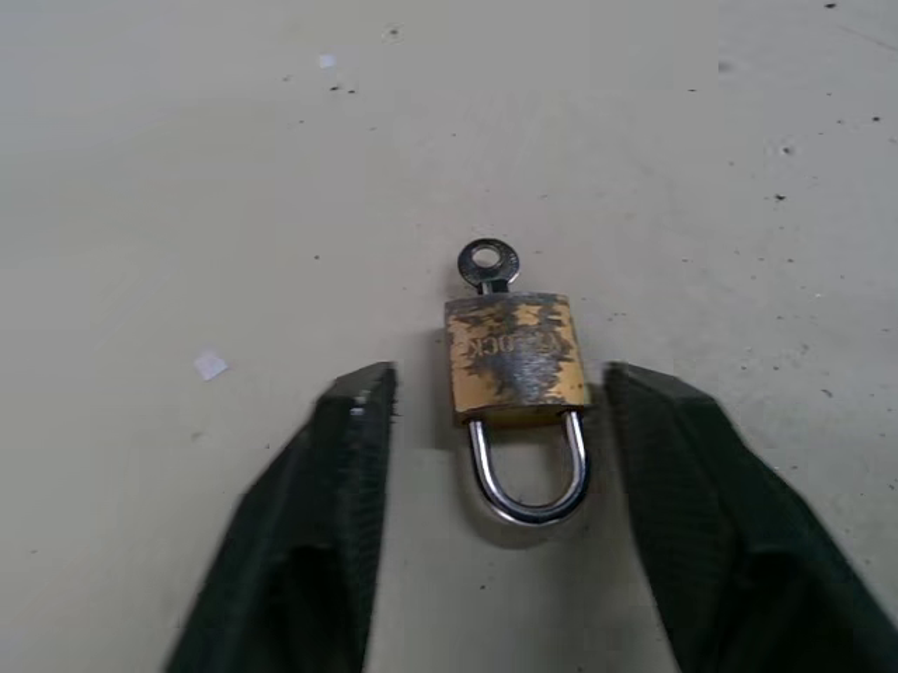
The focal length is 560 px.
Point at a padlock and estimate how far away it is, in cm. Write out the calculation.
Position in the image: (515, 365)
Endpoints: (452, 388), (583, 374)
Apparent size = sqrt((583 - 452)^2 + (388 - 374)^2) = 132 px
Real size ≈ 2.3 cm
Depth = focal length * real size / apparent size = 560 * 2.3 / 132 = 9.8 cm
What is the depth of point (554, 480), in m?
0.098
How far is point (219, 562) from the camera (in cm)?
6.3
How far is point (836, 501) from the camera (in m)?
0.093
